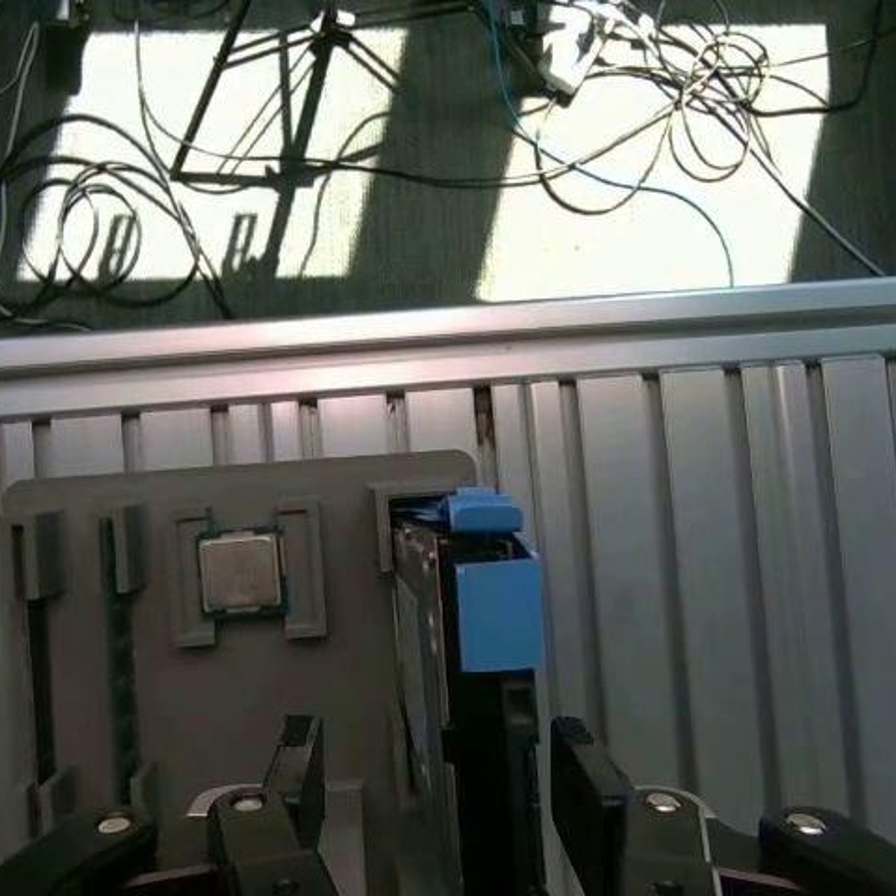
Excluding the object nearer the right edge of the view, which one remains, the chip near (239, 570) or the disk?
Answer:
the chip
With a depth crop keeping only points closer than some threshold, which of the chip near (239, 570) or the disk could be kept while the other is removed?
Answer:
the disk
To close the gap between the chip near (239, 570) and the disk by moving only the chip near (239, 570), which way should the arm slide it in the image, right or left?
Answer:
right
